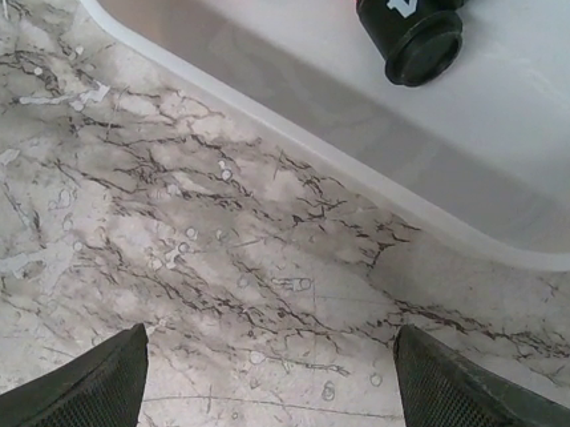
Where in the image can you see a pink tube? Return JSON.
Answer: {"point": null}
